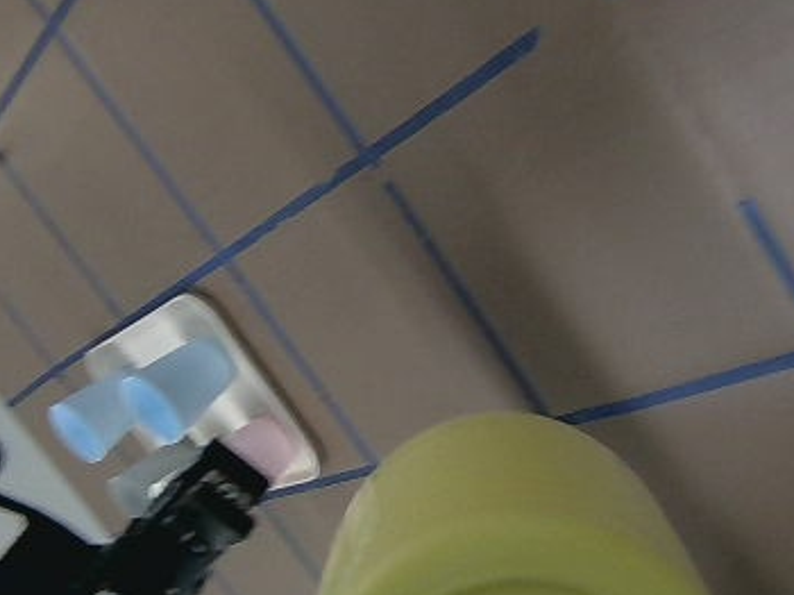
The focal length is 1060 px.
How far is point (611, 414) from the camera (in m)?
0.74
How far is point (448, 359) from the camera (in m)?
0.82
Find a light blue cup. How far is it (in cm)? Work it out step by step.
Position in the image: (171, 394)
Endpoints: (138, 422), (216, 343)
Span in pixels = √((216 - 138)² + (422 - 343)²) = 111 px
Physical span ≈ 10.6 cm
Distance = focal length × physical span / span in pixels = 1060 × 10.6 / 111 = 101.2 cm
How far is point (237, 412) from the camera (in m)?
1.06
